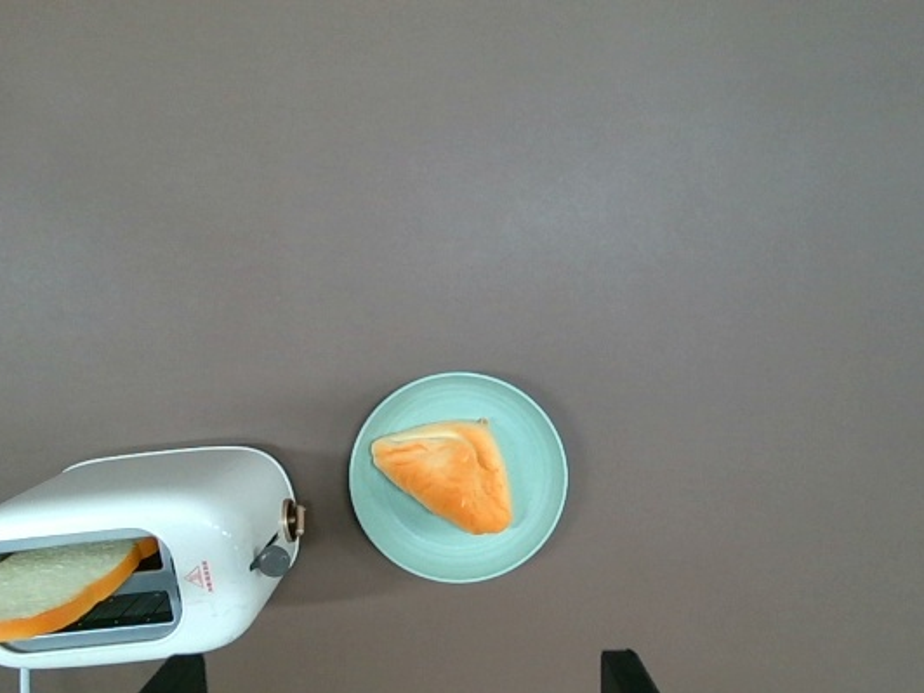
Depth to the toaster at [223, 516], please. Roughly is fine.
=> Approximately 49 cm.
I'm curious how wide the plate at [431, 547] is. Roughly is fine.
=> I'd put it at 20 cm.
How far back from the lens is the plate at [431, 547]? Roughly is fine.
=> 64 cm.
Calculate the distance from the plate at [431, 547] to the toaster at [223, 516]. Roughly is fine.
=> ~22 cm
